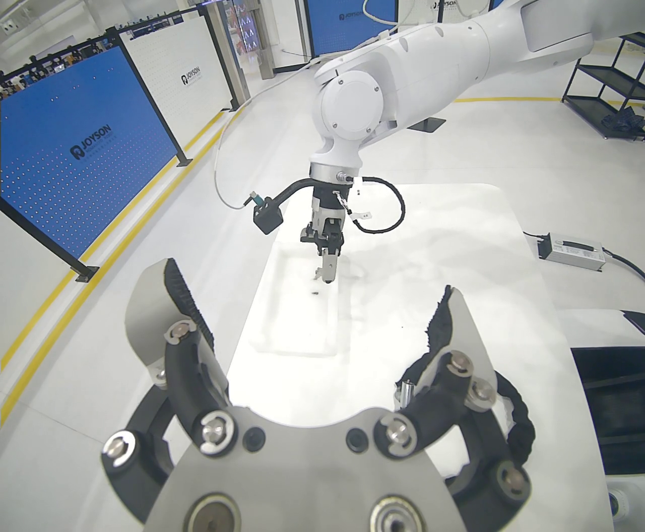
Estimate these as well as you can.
Between the surface at x=376, y=359 and the tray at pixel x=297, y=322, the one closer to the camera is the surface at x=376, y=359.
From where the picture was taken, the surface at x=52, y=370 is about 1.24 metres away.
The distance between the lens and the surface at x=222, y=217 is 1.84 metres.
Of the surface at x=470, y=306 and the surface at x=130, y=228, the lower depth value goes to the surface at x=470, y=306.
In this image, the depth of the surface at x=64, y=331 is roughly 1.42 metres.
From the lens, the surface at x=125, y=286 is about 1.55 metres away.
